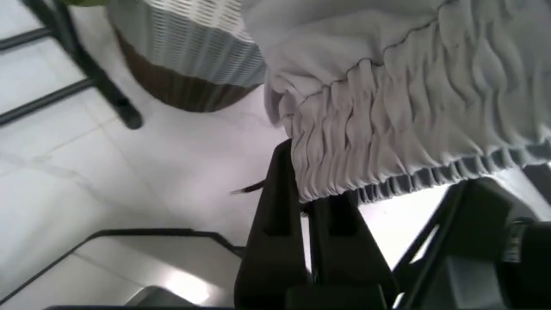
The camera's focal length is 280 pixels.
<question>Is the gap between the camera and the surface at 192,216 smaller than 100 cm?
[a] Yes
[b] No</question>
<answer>[a]</answer>
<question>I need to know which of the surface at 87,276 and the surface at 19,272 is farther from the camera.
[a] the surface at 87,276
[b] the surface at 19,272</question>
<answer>[b]</answer>
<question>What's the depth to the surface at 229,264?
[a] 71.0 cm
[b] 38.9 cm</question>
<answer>[b]</answer>
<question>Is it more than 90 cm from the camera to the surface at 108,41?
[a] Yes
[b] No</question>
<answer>[b]</answer>
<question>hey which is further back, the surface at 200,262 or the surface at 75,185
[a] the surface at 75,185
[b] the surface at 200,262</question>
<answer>[a]</answer>
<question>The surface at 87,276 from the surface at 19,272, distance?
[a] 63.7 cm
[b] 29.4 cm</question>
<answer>[b]</answer>
